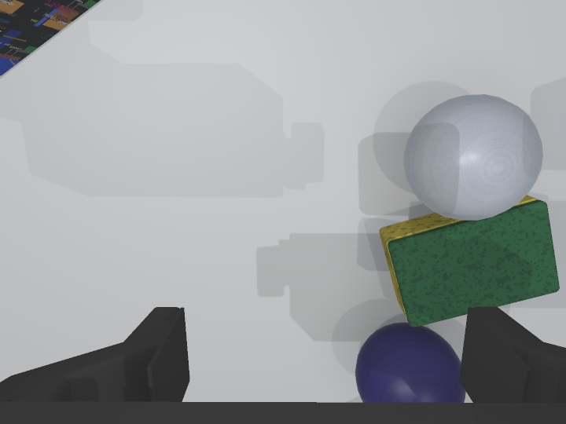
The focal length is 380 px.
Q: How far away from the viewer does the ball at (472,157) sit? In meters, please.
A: 0.174 m.
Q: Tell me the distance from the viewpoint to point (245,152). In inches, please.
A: Estimated at 9.5 in.
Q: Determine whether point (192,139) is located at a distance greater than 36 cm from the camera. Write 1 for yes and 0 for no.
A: 0
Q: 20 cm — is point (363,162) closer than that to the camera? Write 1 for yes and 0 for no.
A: 0
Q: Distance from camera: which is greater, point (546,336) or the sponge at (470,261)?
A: Point (546,336), by depth.
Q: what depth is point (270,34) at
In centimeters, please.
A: The depth is 22.3 cm.
